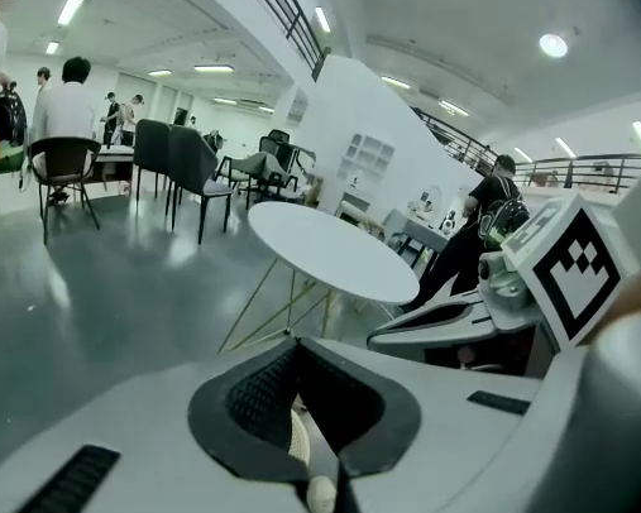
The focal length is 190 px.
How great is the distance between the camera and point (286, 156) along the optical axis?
2790mm

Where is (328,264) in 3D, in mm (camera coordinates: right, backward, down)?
(15, -383, 17)

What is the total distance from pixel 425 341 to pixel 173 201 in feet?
5.811

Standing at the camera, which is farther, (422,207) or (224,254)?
(422,207)

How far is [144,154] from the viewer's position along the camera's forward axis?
1.054 metres

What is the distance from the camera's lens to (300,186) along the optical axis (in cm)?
316.2

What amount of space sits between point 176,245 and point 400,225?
1.955 meters

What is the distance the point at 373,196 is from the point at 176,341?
4331 mm

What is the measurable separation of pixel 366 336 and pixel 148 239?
174.8 centimetres

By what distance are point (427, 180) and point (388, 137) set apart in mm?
1293

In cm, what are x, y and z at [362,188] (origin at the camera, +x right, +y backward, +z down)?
(96.3, -416.3, -151.6)

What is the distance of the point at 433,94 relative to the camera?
5704 mm

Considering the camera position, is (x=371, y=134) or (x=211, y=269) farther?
(x=371, y=134)

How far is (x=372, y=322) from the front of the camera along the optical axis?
1.461 metres

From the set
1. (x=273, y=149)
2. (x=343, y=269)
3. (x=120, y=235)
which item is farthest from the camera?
(x=273, y=149)

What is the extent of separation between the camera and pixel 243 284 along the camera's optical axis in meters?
1.199

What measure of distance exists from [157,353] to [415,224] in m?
2.071

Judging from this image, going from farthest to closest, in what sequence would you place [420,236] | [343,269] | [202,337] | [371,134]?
[371,134], [420,236], [202,337], [343,269]

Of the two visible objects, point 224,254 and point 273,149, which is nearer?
point 224,254

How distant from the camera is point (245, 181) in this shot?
86.31 inches

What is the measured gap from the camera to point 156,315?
71.3 centimetres

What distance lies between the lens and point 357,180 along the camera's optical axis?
4143mm

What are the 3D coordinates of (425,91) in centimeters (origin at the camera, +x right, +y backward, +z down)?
(444.5, -576.0, -647.8)
